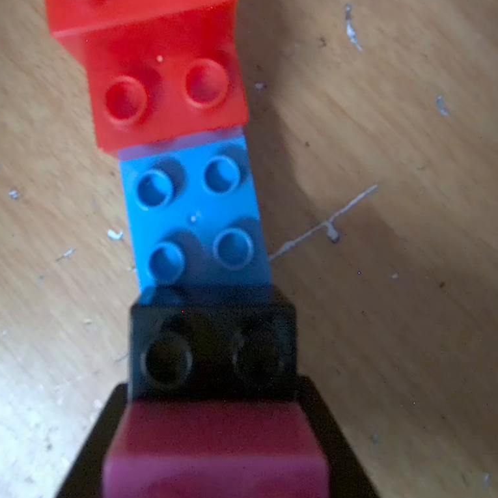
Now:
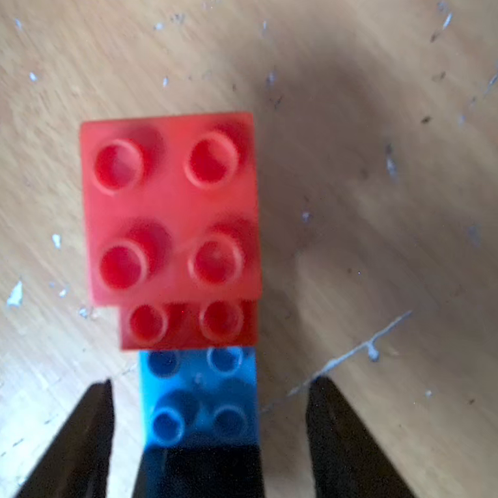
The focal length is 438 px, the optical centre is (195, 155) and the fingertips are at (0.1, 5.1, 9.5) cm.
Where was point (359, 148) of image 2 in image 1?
[316, 14]
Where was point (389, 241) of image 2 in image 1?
[350, 112]
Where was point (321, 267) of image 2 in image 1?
[276, 141]
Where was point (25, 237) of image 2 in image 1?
out of view
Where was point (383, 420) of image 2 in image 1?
[344, 307]
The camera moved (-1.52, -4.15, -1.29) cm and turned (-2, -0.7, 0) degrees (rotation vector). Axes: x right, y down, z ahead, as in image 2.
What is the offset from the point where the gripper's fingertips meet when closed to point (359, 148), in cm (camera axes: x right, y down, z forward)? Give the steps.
In image 1: (316, 14)
Lens distortion: small
Corrected for the turn = (316, 14) rotated by (2, 0.7, 0) degrees = (323, -4)
Disparity in y = -4 - 148 = -152 px
Pixels from centre = -4 - 155 = -159 px
Depth = (focal length · move down - pixels from centre · move ahead) / disparity = (438 · (-4.15) - (-159) · (-1.29)) / (-152) = (-1817.7 - 205.11) / (-152) = -2022.81 / (-152) = 13.3 cm
Right of the camera = (x - centre x) · depth / focal length = (359 - 195) · 13.3 / 438 = 5.0 cm
Down from the camera = (y - centre y) · depth / focal length = (148 - 155) · 13.3 / 438 = -0.2 cm
Offset = (right, down, depth) - fingertips = (5.0, -0.2, 13.3) - (0.1, 5.1, 9.5) = (4.9, -5.3, 3.8) cm
Is that point where the fingertips would close? no
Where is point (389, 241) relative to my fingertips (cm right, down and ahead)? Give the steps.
In image 1: (350, 112)
Lens distortion: small
Corrected for the turn = (350, 112) rotated by (2, 0.7, 0) degrees = (357, 96)
Disparity in y = 96 - 241 = -145 px
Pixels from centre = 96 - 155 = -59 px
Depth = (focal length · move down - pixels from centre · move ahead) / disparity = (438 · (-4.15) - (-59) · (-1.29)) / (-145) = (-1817.7 - 76.11) / (-145) = -1893.81 / (-145) = 13.1 cm
Right of the camera ≈ 5.8 cm
Down from the camera ≈ 2.4 cm
Offset = (right, down, depth) - fingertips = (5.8, 2.4, 13.1) - (0.1, 5.1, 9.5) = (5.7, -2.7, 3.6) cm
Is that point where the fingertips would close? no
